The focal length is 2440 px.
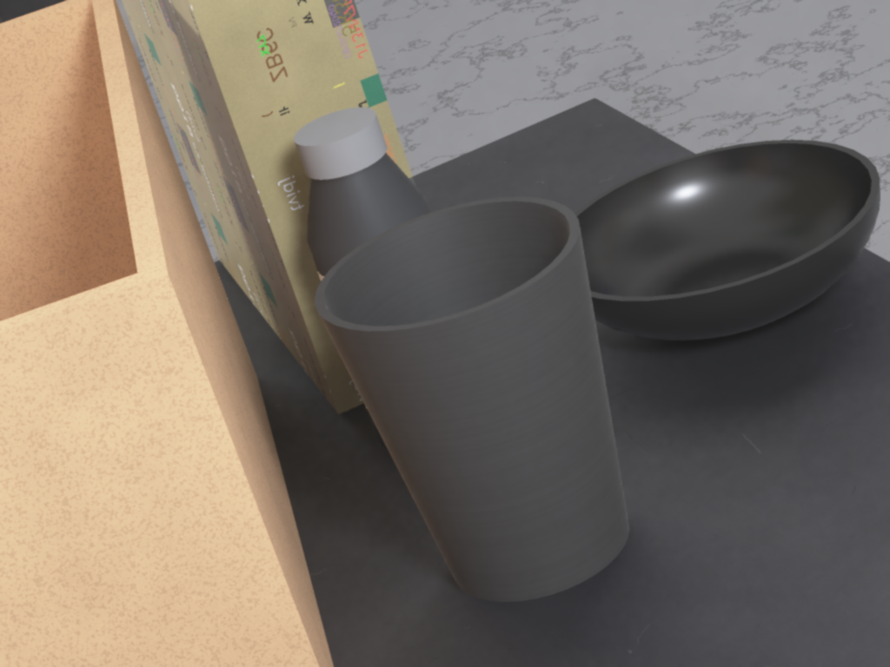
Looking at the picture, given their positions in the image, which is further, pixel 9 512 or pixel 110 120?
pixel 110 120

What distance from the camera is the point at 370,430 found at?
90.5 cm

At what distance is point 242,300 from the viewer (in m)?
1.050

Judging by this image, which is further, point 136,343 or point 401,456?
point 401,456

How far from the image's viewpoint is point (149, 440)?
65.1 cm

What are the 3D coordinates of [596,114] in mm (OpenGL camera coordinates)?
(70, 101, -1122)

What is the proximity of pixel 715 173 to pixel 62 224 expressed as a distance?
0.254 m

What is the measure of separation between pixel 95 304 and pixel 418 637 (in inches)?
7.41

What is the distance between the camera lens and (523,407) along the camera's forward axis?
731 millimetres

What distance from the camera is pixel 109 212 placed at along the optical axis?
3.057 ft

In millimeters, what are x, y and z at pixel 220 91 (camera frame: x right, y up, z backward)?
(-80, 86, -871)

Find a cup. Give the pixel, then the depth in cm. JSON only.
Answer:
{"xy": [488, 389], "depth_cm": 72.5}

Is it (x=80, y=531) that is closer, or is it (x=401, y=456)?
(x=80, y=531)

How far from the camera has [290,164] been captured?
2.901 feet

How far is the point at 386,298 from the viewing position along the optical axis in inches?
30.89

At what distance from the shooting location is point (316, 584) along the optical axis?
0.816m

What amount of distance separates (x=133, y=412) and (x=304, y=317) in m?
0.262

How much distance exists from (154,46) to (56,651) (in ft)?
1.287
